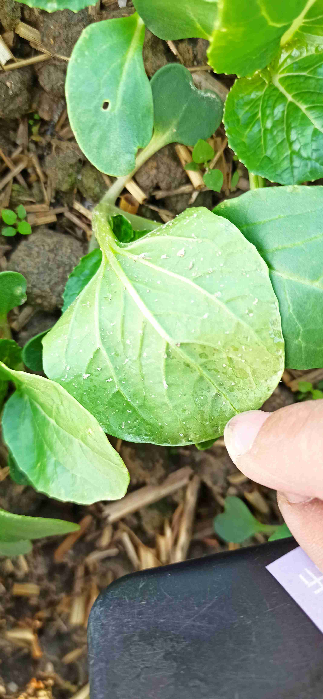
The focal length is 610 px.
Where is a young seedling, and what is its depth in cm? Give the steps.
Position in the image: (244, 523)
Opposite edges: (214, 517), (291, 535)
Span in the image = sqrt((291 - 214)**2 + (535 - 517)**2) = 79 px
True span ~ 2.0 cm
Distance from the camera = focal length * true span / span in the image = 610 * 2.0 / 79 = 15.4 cm
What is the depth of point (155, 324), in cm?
10.7
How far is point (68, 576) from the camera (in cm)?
15.0
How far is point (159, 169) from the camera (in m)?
0.141
